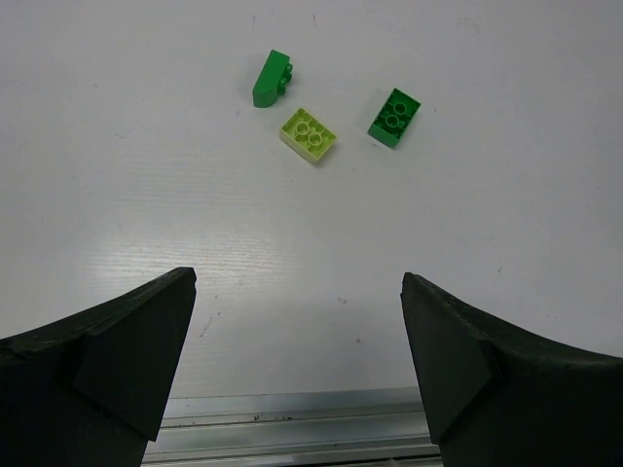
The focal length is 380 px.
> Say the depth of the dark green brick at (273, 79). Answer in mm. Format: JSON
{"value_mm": 356}
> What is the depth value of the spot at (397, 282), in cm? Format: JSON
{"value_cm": 37.2}
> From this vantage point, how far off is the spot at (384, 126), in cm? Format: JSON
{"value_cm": 37.7}
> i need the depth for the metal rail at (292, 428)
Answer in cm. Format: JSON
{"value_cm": 35.0}
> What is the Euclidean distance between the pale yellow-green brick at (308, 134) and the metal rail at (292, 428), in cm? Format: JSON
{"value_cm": 27.5}
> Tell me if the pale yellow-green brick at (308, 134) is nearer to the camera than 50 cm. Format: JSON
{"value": true}
